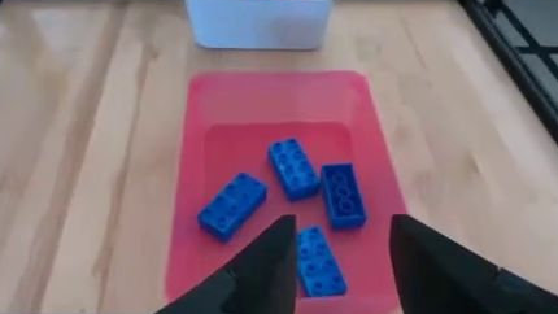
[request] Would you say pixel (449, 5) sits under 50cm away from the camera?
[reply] no
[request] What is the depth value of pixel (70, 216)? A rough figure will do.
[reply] 39cm.
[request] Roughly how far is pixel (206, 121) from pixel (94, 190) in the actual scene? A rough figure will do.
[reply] They're about 13cm apart.
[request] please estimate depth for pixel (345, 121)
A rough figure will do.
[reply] I'd estimate 48cm.
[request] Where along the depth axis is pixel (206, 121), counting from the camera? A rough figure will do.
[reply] Roughly 46cm.
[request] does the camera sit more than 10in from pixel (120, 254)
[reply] yes
